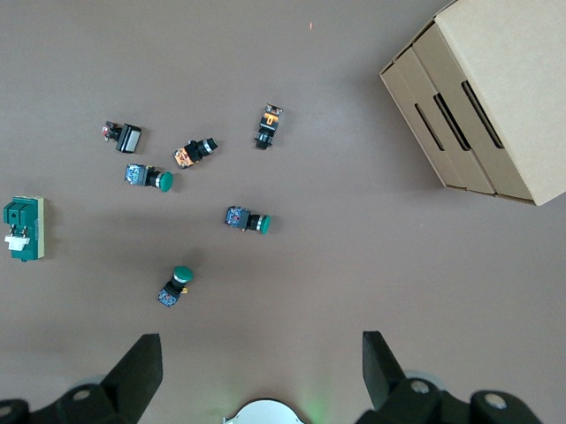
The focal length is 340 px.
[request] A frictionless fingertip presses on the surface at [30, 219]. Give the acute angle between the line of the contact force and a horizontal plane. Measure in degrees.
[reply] 13 deg
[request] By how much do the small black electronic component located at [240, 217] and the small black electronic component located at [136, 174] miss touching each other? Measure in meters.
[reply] 0.114 m
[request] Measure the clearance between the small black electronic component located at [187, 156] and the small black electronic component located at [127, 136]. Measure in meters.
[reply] 0.072 m
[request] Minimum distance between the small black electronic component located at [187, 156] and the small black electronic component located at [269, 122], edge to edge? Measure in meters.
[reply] 0.070 m
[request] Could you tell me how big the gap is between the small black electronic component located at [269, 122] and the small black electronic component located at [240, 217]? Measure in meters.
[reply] 0.111 m
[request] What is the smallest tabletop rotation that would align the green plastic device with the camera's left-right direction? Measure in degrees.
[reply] 84 deg
